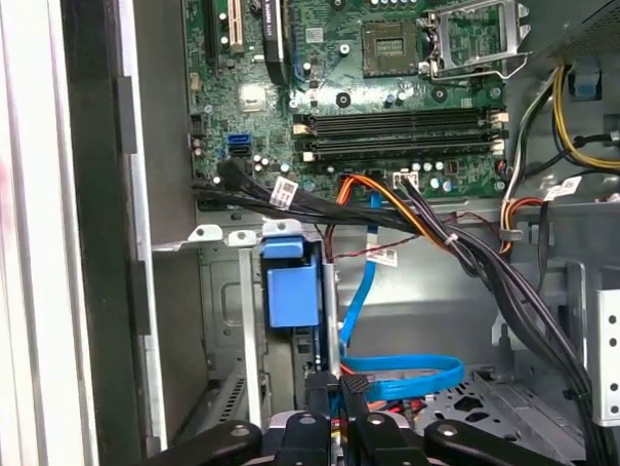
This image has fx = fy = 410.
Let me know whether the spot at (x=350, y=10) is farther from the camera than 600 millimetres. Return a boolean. False
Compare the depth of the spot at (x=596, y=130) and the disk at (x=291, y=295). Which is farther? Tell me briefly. The spot at (x=596, y=130) is farther.
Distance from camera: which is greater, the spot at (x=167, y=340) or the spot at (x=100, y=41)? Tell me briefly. Looks like the spot at (x=167, y=340).
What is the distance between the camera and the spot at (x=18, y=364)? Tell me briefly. It's roughly 344 millimetres from the lens.
